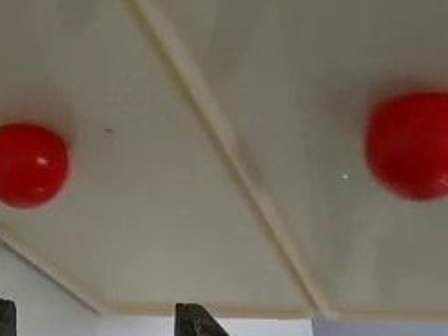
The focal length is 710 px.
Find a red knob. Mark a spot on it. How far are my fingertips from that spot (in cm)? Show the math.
Where the fingertips would meet: at (93, 317), depth: about 14.9 cm
Red knob: at (425, 135), depth: about 11.4 cm
Forward = object depth - fingertip depth = 11.4 - 14.9 = -3.5 cm
Right of the fingertips: about 5.5 cm
Down from the fingertips: about -3.3 cm
Distance = sqrt(forward^2 + right^2 + down^2) = sqrt((-3.5)^2 + 5.5^2 + (-3.3)^2) = 7.3 cm
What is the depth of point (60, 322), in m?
0.24
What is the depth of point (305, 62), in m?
0.11
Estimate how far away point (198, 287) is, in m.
0.22
